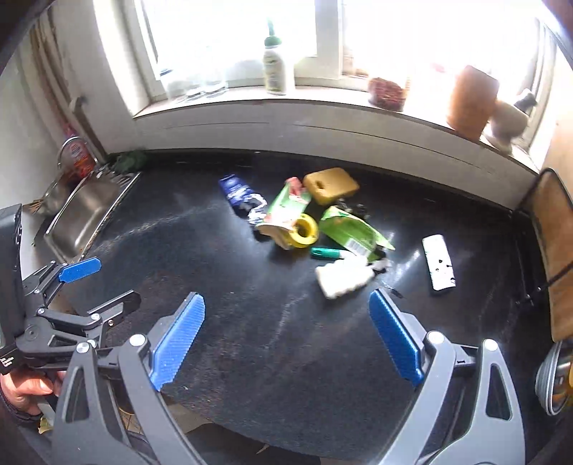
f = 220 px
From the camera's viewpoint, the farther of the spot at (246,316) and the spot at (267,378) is the spot at (246,316).
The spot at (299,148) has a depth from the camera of 46 cm.
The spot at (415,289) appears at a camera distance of 32 cm.
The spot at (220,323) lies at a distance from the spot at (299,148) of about 38 cm.
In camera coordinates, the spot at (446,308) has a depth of 29 cm.
